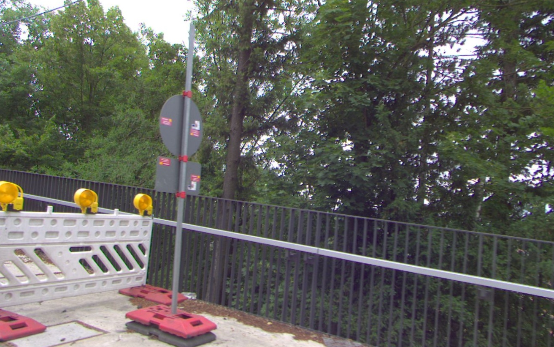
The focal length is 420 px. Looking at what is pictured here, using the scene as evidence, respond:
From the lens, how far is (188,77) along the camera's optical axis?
4193 millimetres

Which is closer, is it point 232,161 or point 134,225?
point 134,225

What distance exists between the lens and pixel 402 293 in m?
6.75

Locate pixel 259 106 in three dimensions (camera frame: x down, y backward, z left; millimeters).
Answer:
(-1438, -9587, 385)

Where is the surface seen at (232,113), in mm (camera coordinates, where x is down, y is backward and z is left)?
(-1331, -9925, 1039)

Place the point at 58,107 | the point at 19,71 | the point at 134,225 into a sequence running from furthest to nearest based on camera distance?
1. the point at 58,107
2. the point at 19,71
3. the point at 134,225

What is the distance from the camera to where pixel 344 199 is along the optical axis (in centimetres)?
686

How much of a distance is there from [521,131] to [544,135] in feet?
4.84

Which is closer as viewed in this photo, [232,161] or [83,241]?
[83,241]

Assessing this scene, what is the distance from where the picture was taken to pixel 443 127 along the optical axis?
7023mm

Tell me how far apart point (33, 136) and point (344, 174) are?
16459mm

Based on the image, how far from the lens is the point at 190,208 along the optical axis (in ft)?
19.7

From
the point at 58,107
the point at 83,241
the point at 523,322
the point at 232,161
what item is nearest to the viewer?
the point at 83,241

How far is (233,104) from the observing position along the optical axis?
9960mm

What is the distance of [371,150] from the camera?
737cm

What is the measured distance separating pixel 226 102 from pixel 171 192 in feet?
21.0

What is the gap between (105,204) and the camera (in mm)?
6942

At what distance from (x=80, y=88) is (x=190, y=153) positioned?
19.1 m

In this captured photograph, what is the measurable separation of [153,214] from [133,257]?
62 cm

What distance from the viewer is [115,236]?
5286 millimetres

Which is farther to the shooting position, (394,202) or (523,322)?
(394,202)

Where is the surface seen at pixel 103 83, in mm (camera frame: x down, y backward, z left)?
(-3793, -19033, 7709)

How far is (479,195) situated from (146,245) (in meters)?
5.45
